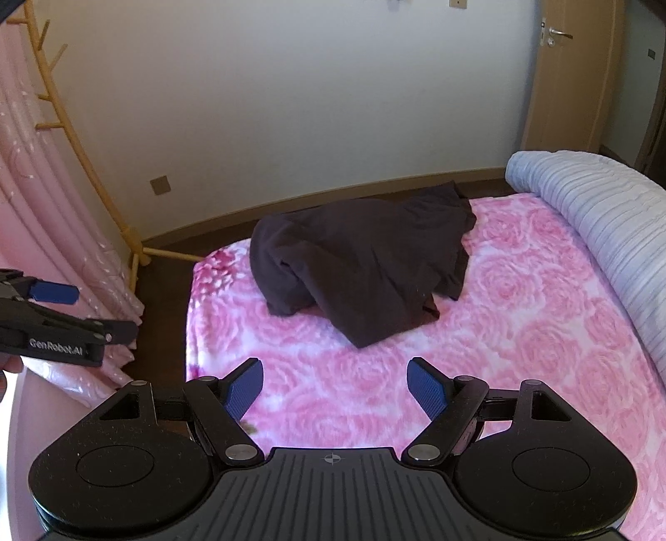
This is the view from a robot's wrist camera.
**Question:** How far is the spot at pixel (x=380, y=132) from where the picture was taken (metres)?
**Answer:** 1.357

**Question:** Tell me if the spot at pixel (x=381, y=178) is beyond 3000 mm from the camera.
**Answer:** no

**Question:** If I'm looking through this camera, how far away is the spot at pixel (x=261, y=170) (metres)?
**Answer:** 1.417

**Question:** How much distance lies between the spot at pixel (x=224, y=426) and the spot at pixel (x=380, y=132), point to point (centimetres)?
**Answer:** 154.0

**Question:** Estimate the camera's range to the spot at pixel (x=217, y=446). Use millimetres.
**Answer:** 59

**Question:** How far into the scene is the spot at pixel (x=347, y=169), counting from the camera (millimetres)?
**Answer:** 1501

